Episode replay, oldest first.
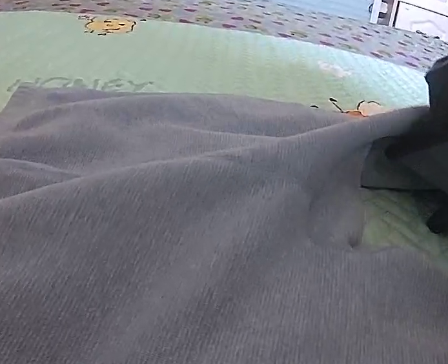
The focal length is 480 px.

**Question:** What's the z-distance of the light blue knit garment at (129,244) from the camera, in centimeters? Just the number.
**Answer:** 18.1

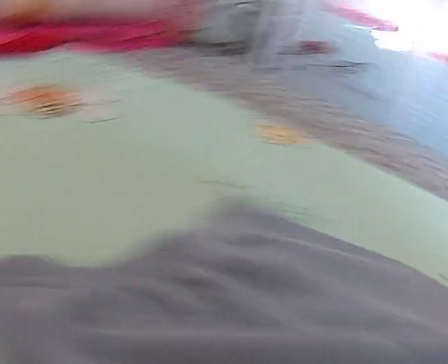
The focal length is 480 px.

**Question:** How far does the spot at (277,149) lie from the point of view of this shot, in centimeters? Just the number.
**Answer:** 60.6

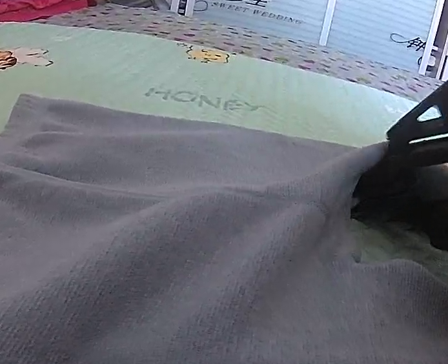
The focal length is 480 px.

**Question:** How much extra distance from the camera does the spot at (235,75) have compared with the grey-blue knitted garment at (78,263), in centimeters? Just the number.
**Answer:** 50.6

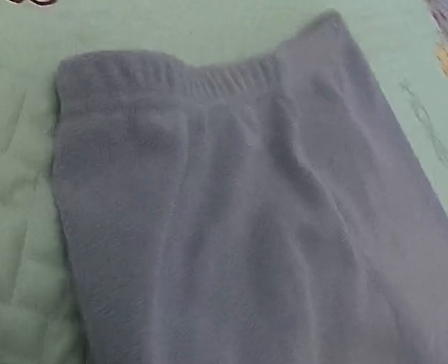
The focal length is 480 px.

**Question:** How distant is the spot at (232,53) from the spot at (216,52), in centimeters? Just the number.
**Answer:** 1.3

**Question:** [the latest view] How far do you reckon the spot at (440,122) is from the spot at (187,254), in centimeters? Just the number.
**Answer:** 44.8

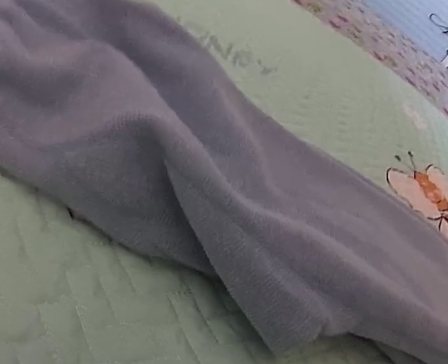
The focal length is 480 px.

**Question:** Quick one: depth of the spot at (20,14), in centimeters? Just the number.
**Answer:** 22.4

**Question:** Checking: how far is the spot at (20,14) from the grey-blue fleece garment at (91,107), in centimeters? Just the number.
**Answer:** 7.2

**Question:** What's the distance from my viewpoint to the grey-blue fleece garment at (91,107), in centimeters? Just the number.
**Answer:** 21.0

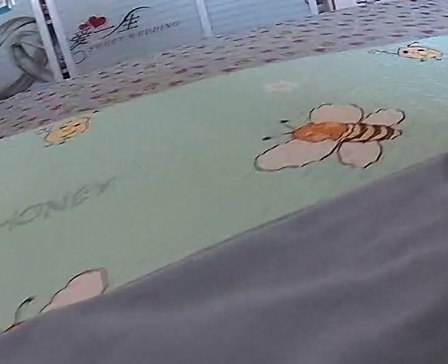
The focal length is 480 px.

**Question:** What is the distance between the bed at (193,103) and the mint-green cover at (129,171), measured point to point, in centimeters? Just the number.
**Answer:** 21.2

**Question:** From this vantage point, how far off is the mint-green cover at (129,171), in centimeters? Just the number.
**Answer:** 45.8

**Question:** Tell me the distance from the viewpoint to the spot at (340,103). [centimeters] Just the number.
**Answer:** 51.9

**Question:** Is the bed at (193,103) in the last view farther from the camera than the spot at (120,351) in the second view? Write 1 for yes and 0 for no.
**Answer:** 1

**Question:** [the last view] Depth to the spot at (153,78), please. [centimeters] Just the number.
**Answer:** 95.4

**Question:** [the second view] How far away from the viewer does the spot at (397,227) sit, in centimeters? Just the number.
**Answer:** 49.9

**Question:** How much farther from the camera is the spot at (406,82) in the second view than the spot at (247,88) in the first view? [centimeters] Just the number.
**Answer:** 166.6

